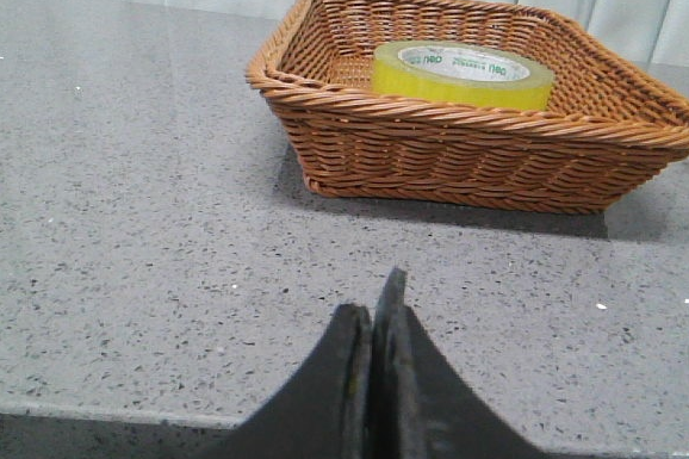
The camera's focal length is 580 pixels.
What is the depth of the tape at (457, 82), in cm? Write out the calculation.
Actual span ≈ 10.5 cm
Edge pixels: (373, 64), (552, 83)
Span in pixels = √((552 - 373)² + (83 - 64)²) = 180 px
Depth = focal length × actual span / span in pixels = 580 × 10.5 / 180 = 33.8 cm
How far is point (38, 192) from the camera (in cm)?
29.5
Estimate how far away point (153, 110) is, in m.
0.413
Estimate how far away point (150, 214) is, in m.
0.288
